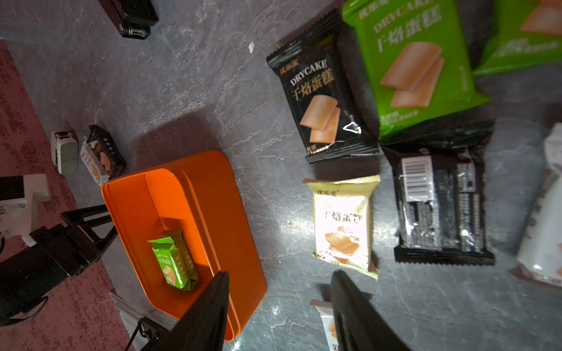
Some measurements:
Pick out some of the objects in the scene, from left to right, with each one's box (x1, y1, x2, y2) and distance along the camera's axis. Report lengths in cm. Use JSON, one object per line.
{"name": "white snack package", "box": [80, 142, 109, 187], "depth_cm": 36.3}
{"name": "black snack package", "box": [86, 125, 126, 179], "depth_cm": 32.0}
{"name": "orange plastic bin", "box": [101, 151, 267, 341], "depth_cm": 17.5}
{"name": "green snack package", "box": [148, 230, 198, 291], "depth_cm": 28.6}
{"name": "black snack package", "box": [267, 9, 379, 164], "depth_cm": 13.2}
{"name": "yellow snack package", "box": [303, 175, 380, 278], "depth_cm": 15.6}
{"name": "green snack package", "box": [342, 0, 489, 141], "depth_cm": 10.6}
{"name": "black snack package", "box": [383, 121, 495, 265], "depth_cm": 11.7}

